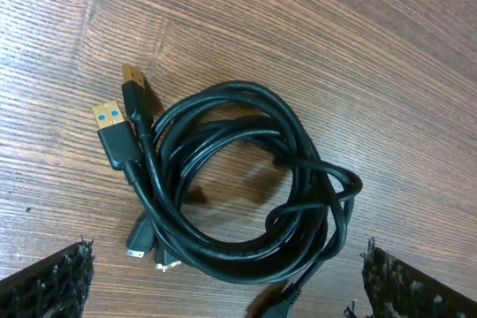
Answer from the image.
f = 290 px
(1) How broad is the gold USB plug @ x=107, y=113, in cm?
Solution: 1.2 centimeters.
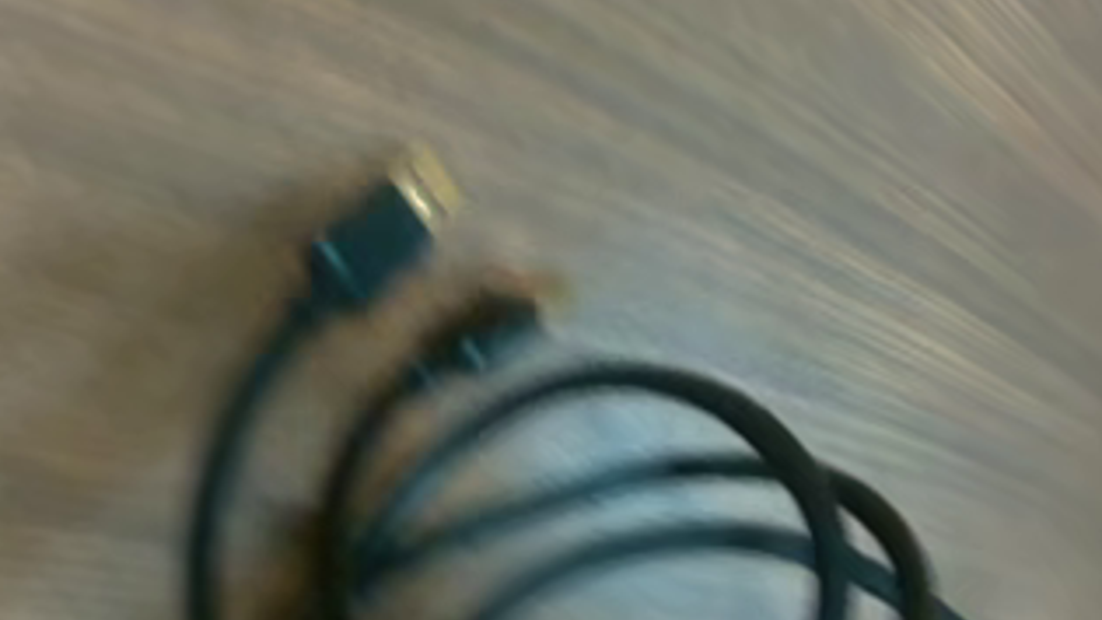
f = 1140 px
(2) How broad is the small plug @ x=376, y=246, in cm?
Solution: 1.4 centimeters.
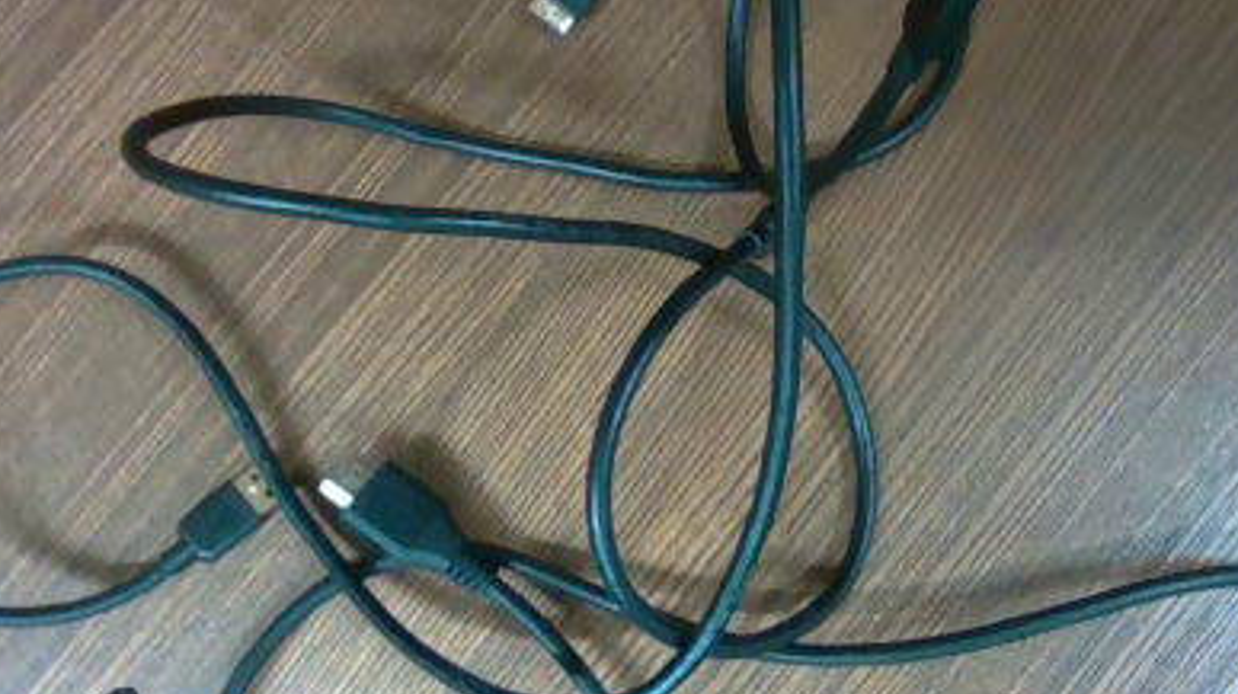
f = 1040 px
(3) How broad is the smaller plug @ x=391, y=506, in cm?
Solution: 2.2 centimeters.
